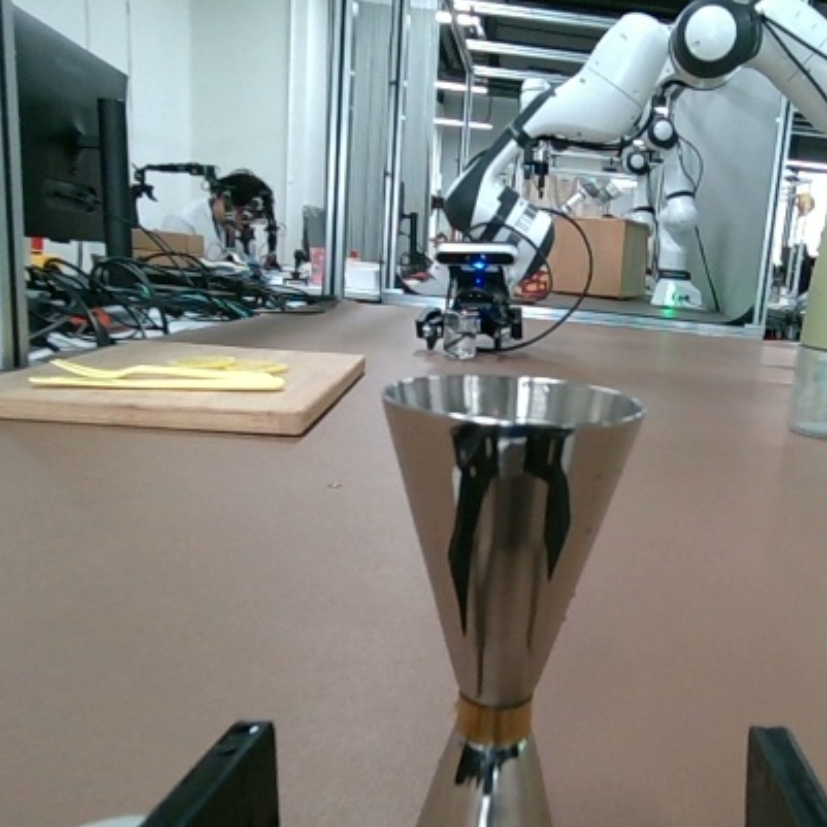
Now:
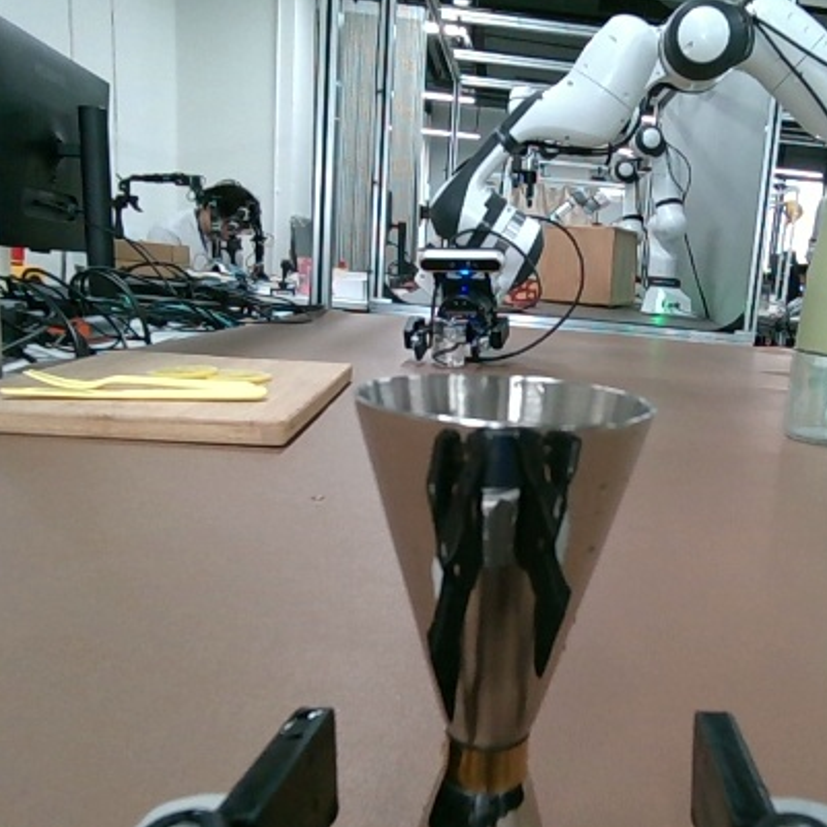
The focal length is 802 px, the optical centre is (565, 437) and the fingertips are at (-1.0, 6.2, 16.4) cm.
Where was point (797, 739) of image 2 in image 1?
[791, 718]
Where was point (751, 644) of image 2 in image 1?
[750, 630]
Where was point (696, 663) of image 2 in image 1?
[696, 646]
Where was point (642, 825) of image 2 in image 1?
[638, 790]
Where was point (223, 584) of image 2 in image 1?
[246, 566]
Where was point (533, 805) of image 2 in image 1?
[536, 761]
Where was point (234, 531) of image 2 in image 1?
[255, 516]
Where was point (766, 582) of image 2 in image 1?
[765, 571]
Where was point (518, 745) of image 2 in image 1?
[522, 705]
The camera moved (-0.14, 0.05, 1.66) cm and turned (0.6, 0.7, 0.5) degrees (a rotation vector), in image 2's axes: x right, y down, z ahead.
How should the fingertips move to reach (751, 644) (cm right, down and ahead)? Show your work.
Same point in image 1: (750, 630)
Lens distortion: small
With the camera's turn undone = (750, 630) rotated by (-0.6, -0.7, -0.5) degrees = (742, 637)
Shift in x = 742 - 751 = -9 px, too small to triangulate
Depth: about 31.1 cm
Right of the camera = (x - centre x) * depth / focal length = (751 - 565) * 31.1 / 802 = 7.2 cm
Down from the camera = (y - centre y) * depth / focal length = (644 - 437) * 31.1 / 802 = 8.0 cm
From the fingertips = (right, down, depth) - fingertips = (7.2, 8.0, 31.1) - (-1.0, 6.2, 16.4) = (8.2, 1.8, 14.7) cm
Between the fingers? no
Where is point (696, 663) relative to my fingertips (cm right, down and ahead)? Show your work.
Same point in image 1: (696, 646)
Lens distortion: small, but there's too little parallax to triangulate reliably
Depth: about 29.1 cm
Right of the camera = (x - centre x) * depth / focal length = (696 - 565) * 29.1 / 802 = 4.8 cm
Down from the camera = (y - centre y) * depth / focal length = (663 - 437) * 29.1 / 802 = 8.2 cm
From the fingertips = (right, down, depth) - fingertips = (4.8, 8.2, 29.1) - (-1.0, 6.2, 16.4) = (5.8, 2.0, 12.7) cm
Between the fingers? no
